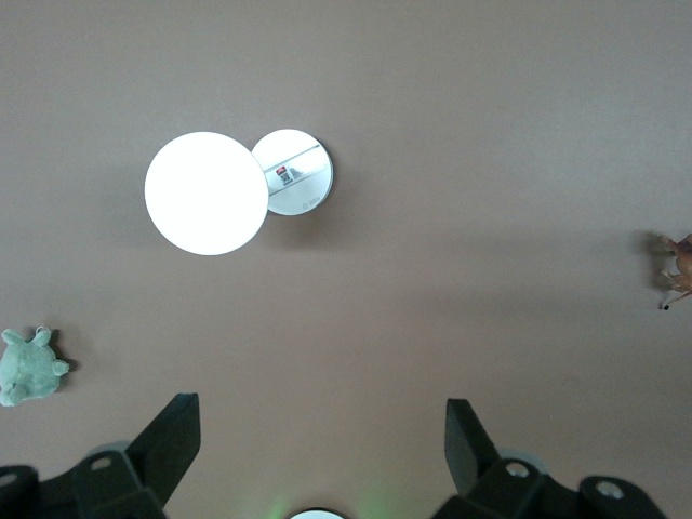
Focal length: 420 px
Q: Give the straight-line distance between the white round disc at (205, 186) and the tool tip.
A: I estimate 30.4cm.
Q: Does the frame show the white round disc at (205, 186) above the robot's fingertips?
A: Yes.
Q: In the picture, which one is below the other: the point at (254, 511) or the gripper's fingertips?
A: In the picture, the point at (254, 511) is below the gripper's fingertips.
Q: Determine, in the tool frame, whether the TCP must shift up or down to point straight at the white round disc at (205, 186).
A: Go up.
